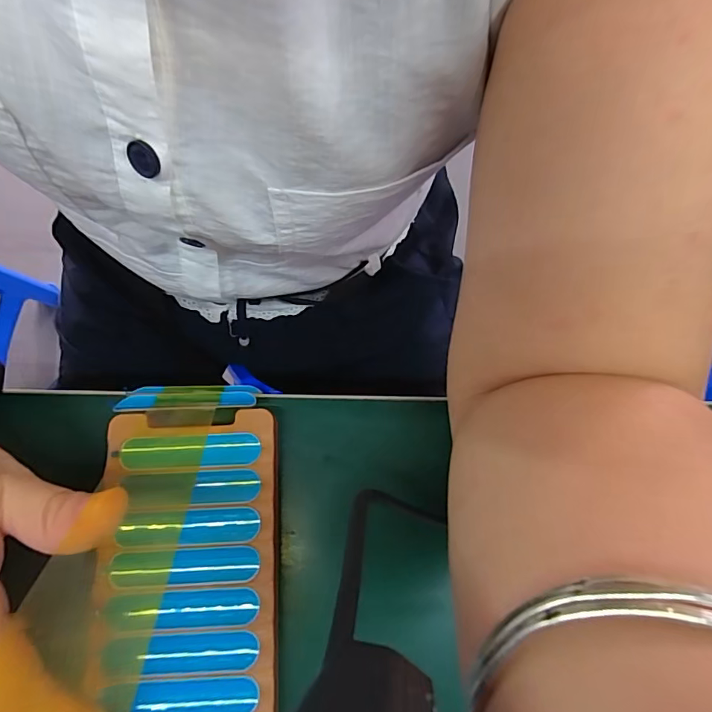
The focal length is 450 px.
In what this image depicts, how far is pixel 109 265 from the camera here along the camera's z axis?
38.7cm

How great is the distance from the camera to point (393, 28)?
13.8cm

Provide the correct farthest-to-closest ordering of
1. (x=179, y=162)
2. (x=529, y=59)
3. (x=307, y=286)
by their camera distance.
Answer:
(x=307, y=286) > (x=179, y=162) > (x=529, y=59)

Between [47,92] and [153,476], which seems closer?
[47,92]

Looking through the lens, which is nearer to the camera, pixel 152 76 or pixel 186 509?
pixel 152 76

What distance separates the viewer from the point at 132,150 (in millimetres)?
176

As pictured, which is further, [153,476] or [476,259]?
[153,476]

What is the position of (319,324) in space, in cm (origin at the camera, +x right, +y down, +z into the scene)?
(-3.3, -2.9, 40.1)

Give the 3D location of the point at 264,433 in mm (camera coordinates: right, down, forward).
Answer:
(-41, 35, 202)

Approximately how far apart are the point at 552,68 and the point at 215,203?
139 millimetres

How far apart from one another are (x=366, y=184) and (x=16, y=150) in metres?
0.154

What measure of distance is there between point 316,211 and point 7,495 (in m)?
0.160

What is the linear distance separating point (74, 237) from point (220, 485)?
0.334m

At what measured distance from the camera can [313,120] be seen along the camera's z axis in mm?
154

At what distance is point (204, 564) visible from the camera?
19.0 cm

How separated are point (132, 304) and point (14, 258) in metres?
0.795

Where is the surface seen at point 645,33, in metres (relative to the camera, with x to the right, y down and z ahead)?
(0.071, -0.079, 0.108)

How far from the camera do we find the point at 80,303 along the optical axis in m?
0.430

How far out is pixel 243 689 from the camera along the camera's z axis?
0.179 m

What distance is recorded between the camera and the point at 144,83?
15.4 centimetres

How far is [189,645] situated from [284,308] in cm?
27.1

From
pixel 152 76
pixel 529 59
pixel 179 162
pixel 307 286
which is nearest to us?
pixel 529 59

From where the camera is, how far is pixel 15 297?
81.5cm
